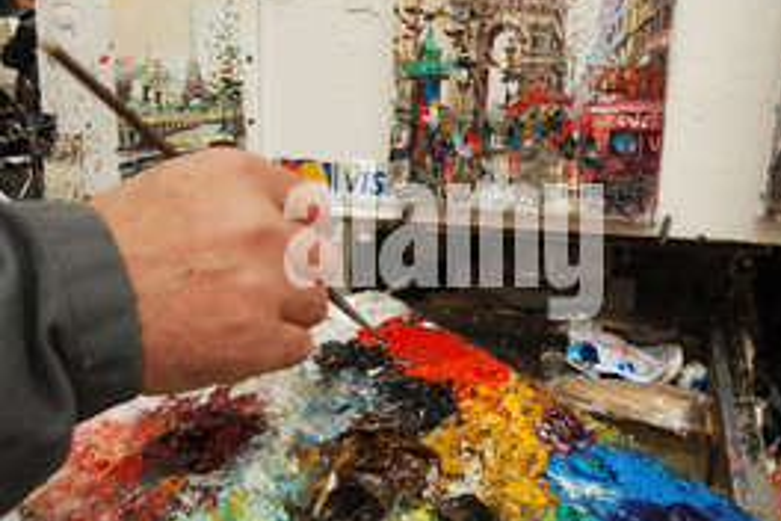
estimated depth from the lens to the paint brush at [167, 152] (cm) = 34.8
